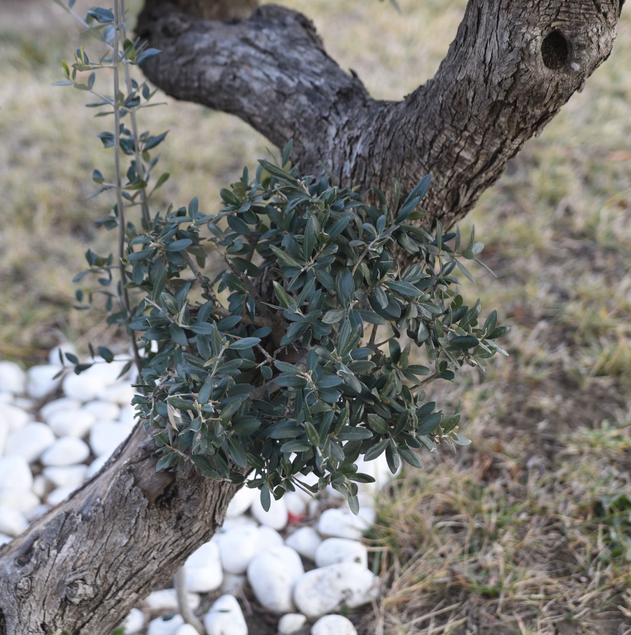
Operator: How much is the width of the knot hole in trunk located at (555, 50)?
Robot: approx. 27 millimetres
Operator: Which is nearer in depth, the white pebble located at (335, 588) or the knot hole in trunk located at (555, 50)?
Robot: the knot hole in trunk
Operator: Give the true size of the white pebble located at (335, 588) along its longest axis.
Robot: approx. 118 millimetres
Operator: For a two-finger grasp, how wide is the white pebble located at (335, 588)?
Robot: approx. 61 millimetres
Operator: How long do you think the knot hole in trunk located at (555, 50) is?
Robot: approx. 40 millimetres
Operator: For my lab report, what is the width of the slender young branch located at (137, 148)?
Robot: approx. 6 millimetres
